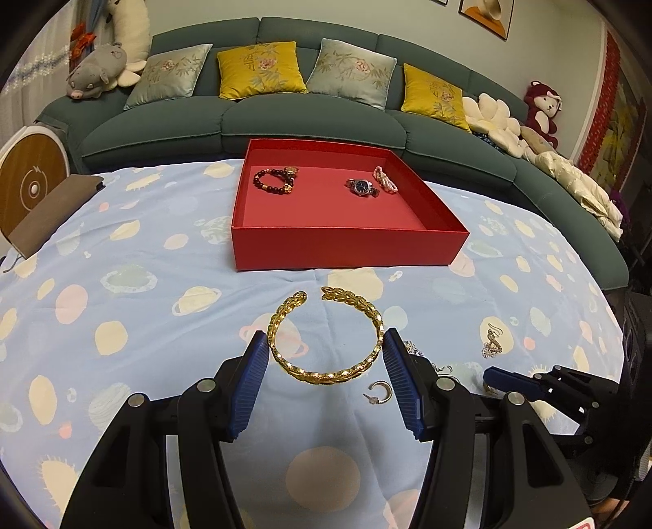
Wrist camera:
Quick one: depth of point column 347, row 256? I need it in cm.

23.5cm, roughly.

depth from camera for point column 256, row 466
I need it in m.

The depth is 0.119m.

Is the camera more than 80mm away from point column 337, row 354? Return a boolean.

True

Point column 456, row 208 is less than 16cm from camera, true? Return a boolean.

False

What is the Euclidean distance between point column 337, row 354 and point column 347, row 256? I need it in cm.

9.3cm

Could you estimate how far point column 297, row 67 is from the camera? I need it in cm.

Approximately 96.5cm.

